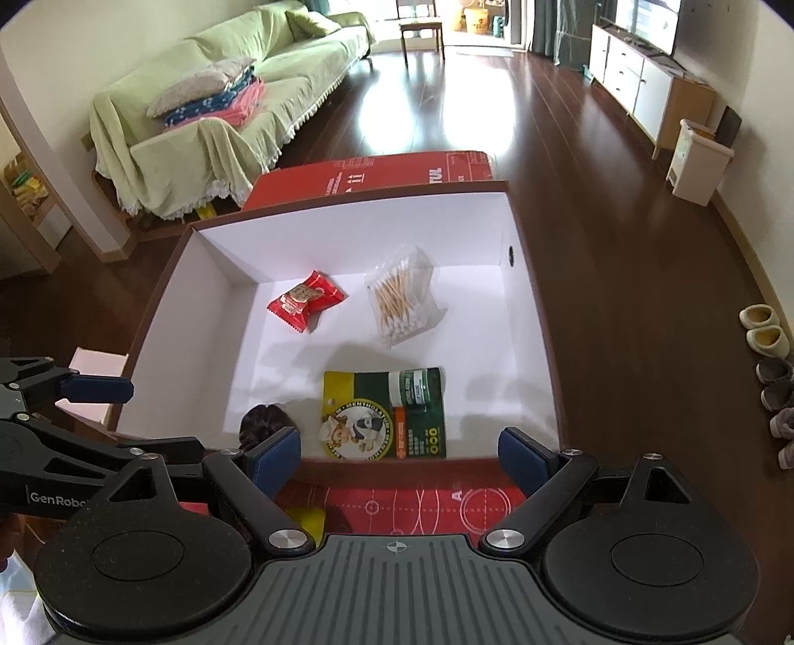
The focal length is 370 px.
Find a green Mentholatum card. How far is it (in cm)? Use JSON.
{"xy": [383, 414], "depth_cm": 33.4}
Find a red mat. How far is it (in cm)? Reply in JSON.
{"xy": [412, 502], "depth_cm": 29.2}
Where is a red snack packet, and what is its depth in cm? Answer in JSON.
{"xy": [305, 298], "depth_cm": 38.3}
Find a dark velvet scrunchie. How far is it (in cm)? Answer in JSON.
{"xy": [262, 423], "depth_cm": 31.2}
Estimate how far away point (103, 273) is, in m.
1.656
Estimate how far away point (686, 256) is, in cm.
122.1
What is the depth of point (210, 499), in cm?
8.3
